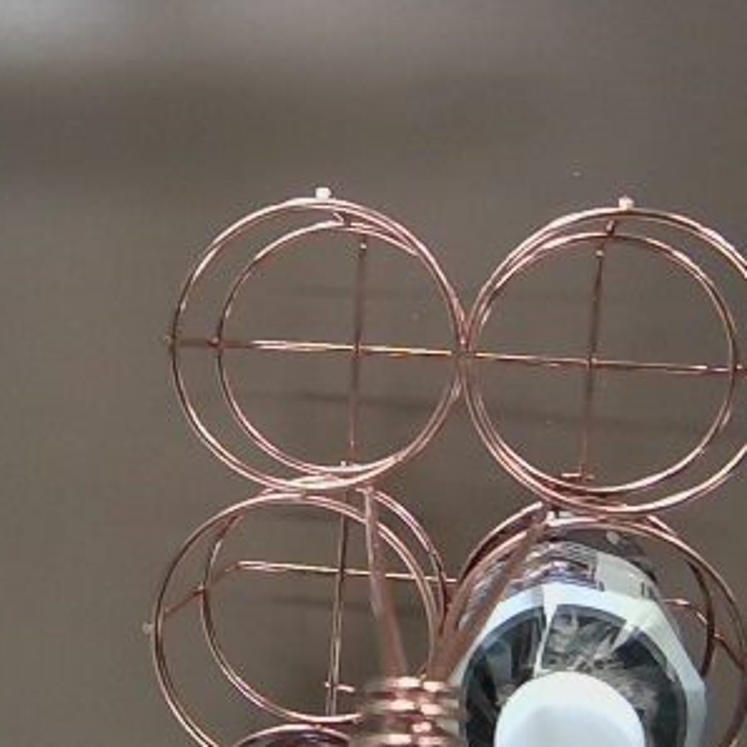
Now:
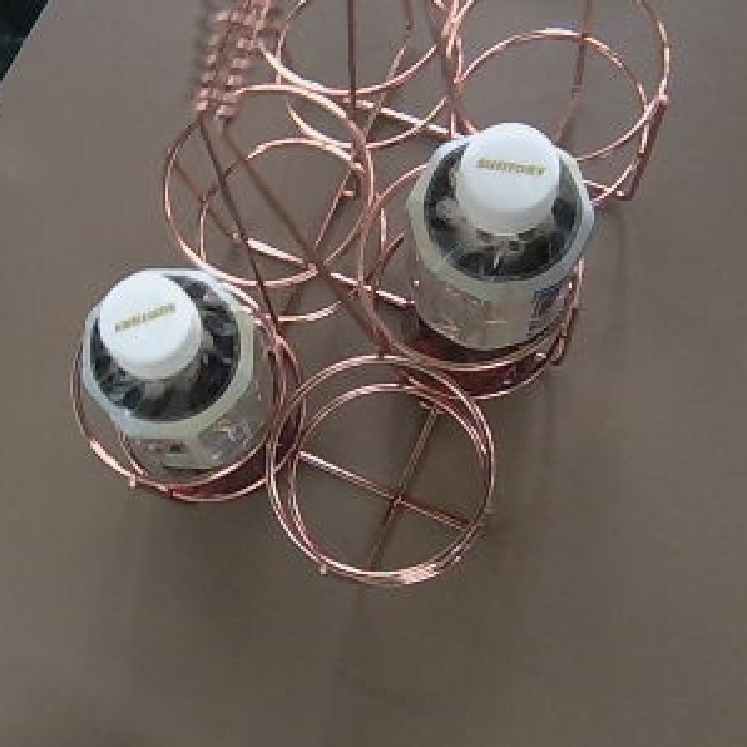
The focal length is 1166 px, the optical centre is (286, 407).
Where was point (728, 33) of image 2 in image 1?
[688, 140]
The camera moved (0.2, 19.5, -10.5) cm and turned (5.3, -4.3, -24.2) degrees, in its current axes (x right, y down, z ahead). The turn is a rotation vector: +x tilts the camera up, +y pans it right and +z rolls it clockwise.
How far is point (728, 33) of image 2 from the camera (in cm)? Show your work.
Match in image 1: (688, 140)
Lens distortion: small
Corrected for the turn = (688, 140) rotated by (-5.3, 4.3, 24.2) degrees = (836, 451)
Shift in y = 451 - 33 = 418 px
Pixels from centre = 451 - 407 = 44 px
Depth = (focal length * move down - pixels from centre * move ahead) / shift = (1166 * 19.5 - 44 * (-10.5)) / 418 = (22737 - (-462)) / 418 = 23199 / 418 = 55.5 cm
